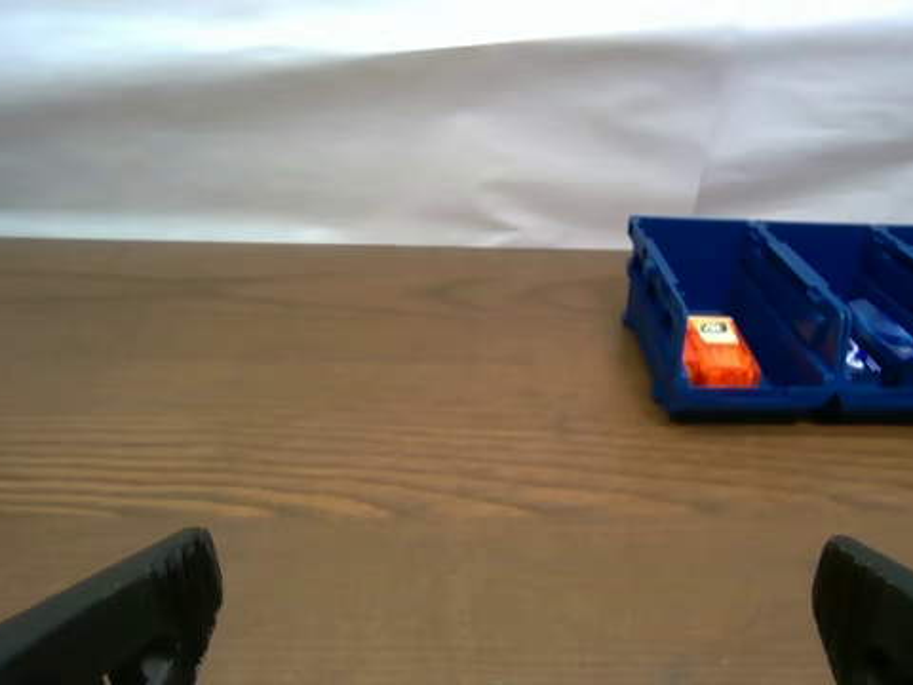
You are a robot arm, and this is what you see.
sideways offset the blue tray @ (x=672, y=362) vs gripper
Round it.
Estimate: 9 centimeters to the right.
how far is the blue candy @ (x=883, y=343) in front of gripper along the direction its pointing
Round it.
Something like 31 centimeters.
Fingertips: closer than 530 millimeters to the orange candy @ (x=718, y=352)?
Yep.
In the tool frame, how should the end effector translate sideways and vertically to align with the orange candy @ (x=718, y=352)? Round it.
The gripper should go 12 centimeters to the right and 11 centimeters down.
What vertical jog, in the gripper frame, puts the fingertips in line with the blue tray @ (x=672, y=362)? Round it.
In gripper coordinates, the vertical correction needed to align with the blue tray @ (x=672, y=362) is 11 centimeters down.
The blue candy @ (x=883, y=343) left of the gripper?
Nope.
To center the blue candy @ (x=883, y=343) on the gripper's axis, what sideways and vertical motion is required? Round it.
The alignment correction needed for the blue candy @ (x=883, y=343) in the end effector's frame is 24 centimeters to the right and 11 centimeters down.
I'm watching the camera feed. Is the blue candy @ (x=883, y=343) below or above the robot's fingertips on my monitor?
The blue candy @ (x=883, y=343) appears above the robot's fingertips in the photo.
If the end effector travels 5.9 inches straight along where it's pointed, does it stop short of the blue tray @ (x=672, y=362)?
Yep.
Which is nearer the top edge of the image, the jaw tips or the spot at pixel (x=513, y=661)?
The jaw tips are closer to the top edge than the spot at pixel (x=513, y=661).
